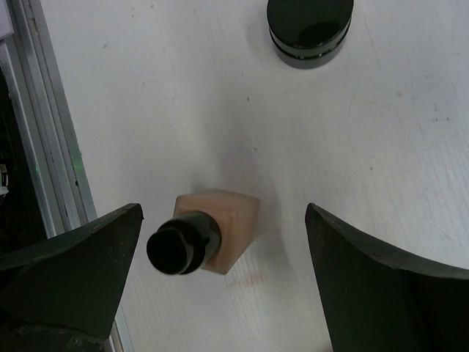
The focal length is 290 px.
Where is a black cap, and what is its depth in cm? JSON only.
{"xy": [186, 241], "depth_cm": 10.4}
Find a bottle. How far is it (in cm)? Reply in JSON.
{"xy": [209, 232], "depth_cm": 11.6}
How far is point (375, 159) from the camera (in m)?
0.17
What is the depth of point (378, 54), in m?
0.17
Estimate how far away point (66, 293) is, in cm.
8.6
